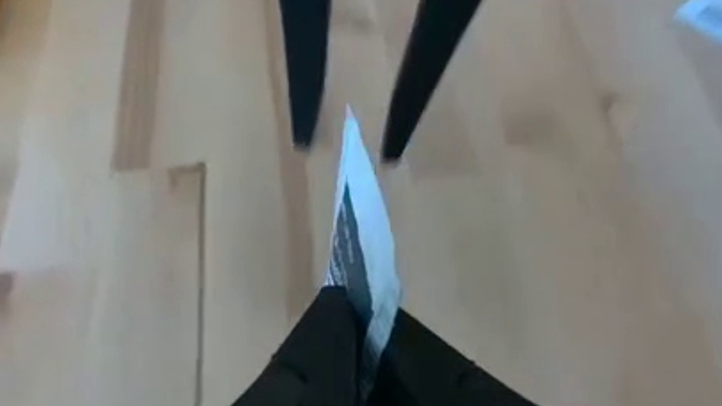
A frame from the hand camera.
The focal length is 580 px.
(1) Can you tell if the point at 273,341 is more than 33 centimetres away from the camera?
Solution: No.
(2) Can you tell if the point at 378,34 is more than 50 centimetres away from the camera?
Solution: No.
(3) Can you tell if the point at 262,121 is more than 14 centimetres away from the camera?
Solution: Yes.
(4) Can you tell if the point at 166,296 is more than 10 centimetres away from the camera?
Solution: Yes.
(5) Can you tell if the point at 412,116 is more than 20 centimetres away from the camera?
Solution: No.
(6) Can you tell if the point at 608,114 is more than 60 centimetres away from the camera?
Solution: No.
